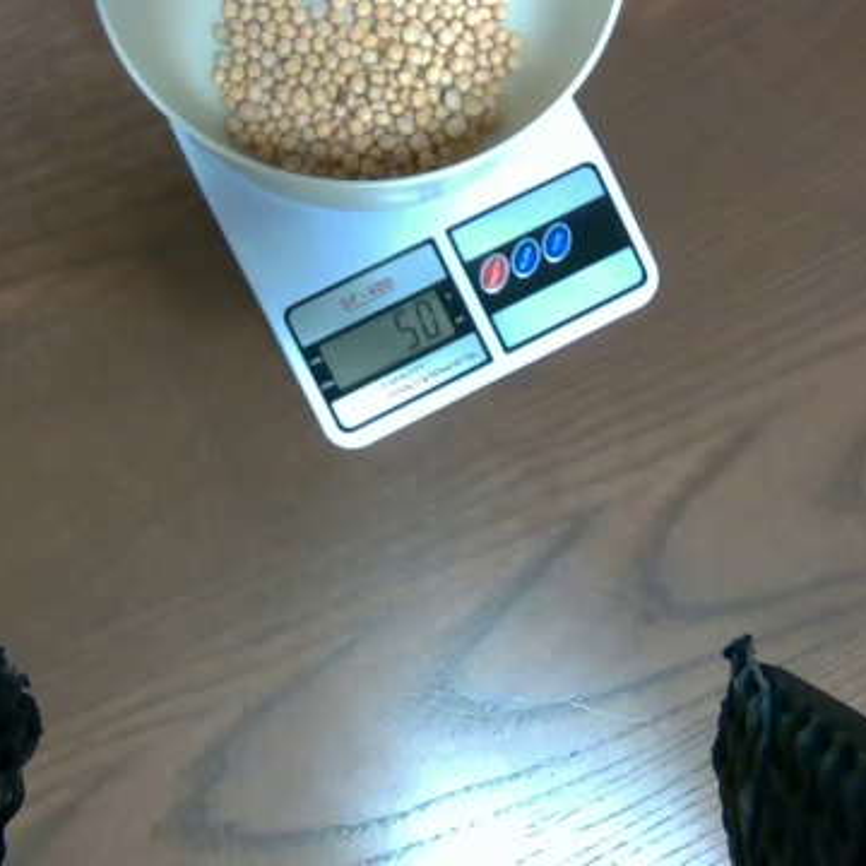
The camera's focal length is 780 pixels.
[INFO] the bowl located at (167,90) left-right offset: Left 7.0 cm
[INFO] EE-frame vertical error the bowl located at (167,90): Up 6.1 cm
